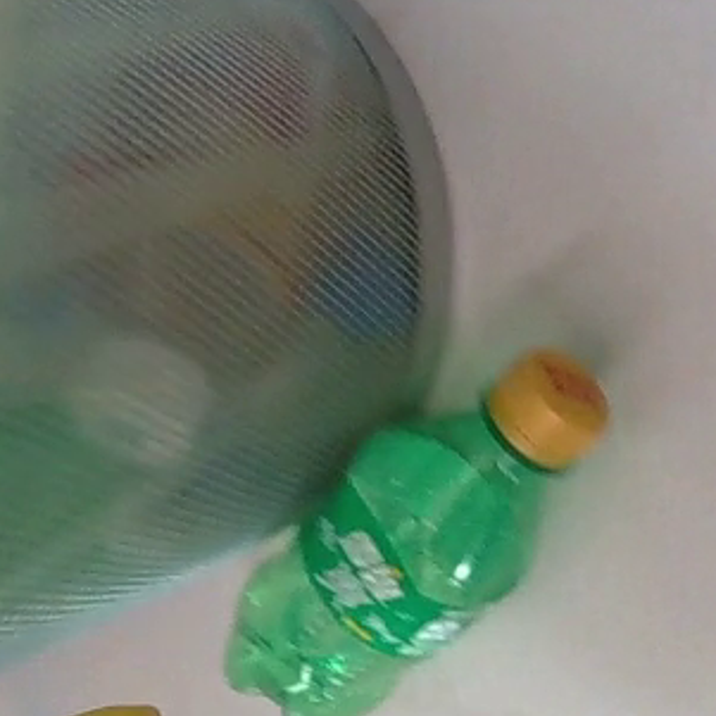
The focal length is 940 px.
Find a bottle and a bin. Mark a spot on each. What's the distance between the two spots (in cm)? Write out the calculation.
Bottle: at (398, 555), depth ≈ 26.0 cm
Bin: at (29, 303), depth ≈ 18.0 cm
Offset across the image ≈ 9.1 cm
Depth offset = 26.0 − 18.0 = 8.0 cm
Distance = √(offset across the image² + depth offset²) = √(9.1² + 8.0²) = 12.1 cm
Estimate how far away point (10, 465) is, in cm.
18.3
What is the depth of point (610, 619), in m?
0.290
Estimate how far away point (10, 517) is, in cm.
18.9
